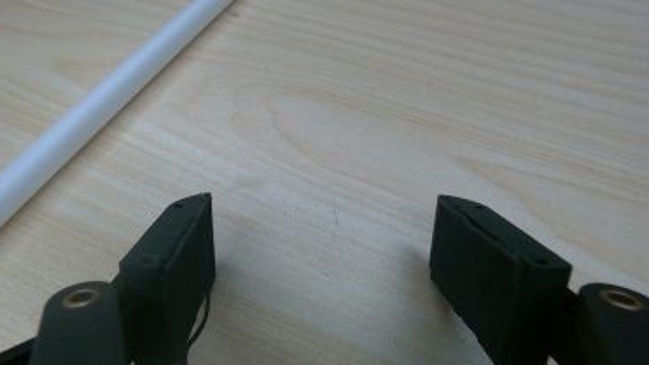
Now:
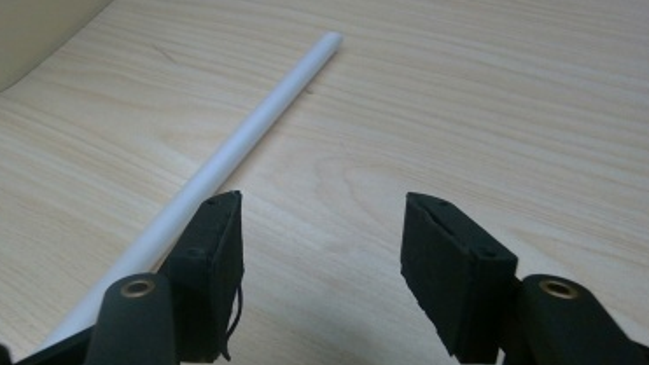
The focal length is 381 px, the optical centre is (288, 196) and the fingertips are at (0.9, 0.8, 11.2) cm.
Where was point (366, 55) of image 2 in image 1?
out of view
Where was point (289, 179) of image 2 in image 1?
[201, 108]
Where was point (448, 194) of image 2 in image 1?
[386, 121]
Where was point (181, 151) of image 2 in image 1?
[77, 81]
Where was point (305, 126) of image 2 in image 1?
[225, 51]
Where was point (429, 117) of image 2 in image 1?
[371, 39]
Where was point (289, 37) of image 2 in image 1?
out of view
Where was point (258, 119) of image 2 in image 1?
[159, 42]
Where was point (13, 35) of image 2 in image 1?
out of view
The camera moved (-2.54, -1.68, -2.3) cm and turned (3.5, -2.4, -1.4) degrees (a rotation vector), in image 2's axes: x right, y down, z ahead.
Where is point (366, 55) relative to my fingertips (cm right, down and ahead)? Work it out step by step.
Match in image 1: out of view, so can't triangulate
Estimated depth ≈ 21.1 cm
Right of the camera = (x − centre x) × depth / focal length = (366 − 288) × 21.1 / 381 = 4.3 cm
Down from the camera = (y − centre y) × depth / focal length = (55 − 196) × 21.1 / 381 = -7.8 cm
Offset = (right, down, depth) − fingertips = (4.3, -7.8, 21.1) − (0.9, 0.8, 11.2) = (3.4, -8.6, 9.9) cm
Between the fingers? no
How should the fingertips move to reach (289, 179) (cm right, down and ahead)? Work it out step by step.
Match in image 1: (201, 108)
Lens distortion: small
Without the rotation = (201, 108) rotated by (-3.5, 2.4, 1.4) degrees = (220, 131)
Shift in x = 220 − 289 = -69 px
Pixels from centre = 220 − 288 = -68 px
Depth = (focal length × move right − pixels from centre × move ahead) / shift = (381 × (-2.54) − (-68) × (-2.3)) / (-69) = (-967.74 − 156.4) / (-69) = -1124.14 / (-69) = 16.3 cm
Right of the camera = (x − centre x) × depth / focal length = (289 − 288) × 16.3 / 381 = 0.0 cm
Down from the camera = (y − centre y) × depth / focal length = (179 − 196) × 16.3 / 381 = -0.7 cm
Offset = (right, down, depth) − fingertips = (0.0, -0.7, 16.3) − (0.9, 0.8, 11.2) = (-0.9, -1.5, 5.1) cm
Between the fingers? no
